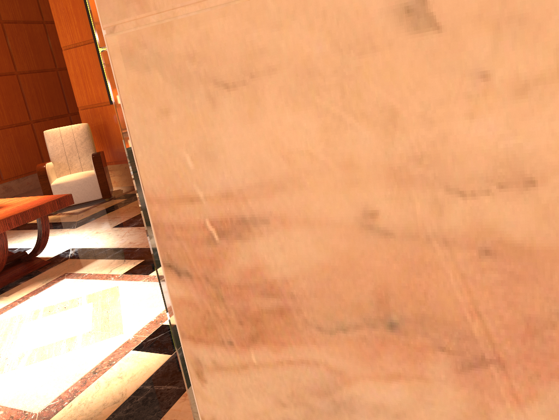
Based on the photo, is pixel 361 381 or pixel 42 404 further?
pixel 42 404

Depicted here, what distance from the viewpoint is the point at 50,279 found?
3.53 m

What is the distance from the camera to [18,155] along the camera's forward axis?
778cm

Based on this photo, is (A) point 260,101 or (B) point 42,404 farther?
(B) point 42,404

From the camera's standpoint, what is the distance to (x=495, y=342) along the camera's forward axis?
230 mm

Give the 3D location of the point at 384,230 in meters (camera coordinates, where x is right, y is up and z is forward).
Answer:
(0.05, -0.02, 0.24)

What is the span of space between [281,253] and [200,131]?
0.26ft

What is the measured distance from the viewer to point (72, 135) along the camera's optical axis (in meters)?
6.10

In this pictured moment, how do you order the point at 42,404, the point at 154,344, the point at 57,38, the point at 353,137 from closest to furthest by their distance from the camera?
the point at 353,137 → the point at 42,404 → the point at 154,344 → the point at 57,38

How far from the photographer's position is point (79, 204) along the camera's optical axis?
19.8 feet

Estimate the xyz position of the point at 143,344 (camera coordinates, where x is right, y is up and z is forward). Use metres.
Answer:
(-0.67, -0.75, 2.37)

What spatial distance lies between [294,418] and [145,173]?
0.17 meters

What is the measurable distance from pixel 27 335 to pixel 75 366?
610mm

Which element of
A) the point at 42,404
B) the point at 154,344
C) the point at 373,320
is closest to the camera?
the point at 373,320

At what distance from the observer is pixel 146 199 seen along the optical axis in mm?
296

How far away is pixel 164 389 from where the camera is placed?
6.50 feet

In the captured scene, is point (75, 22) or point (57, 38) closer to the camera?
point (75, 22)

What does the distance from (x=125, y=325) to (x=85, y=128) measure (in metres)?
4.19

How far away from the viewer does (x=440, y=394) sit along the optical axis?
25 cm

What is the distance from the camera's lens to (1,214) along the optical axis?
135 inches

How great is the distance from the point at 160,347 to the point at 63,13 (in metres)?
5.47

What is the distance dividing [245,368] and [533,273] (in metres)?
0.18

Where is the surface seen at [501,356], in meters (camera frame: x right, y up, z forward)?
(0.11, -0.08, 0.23)
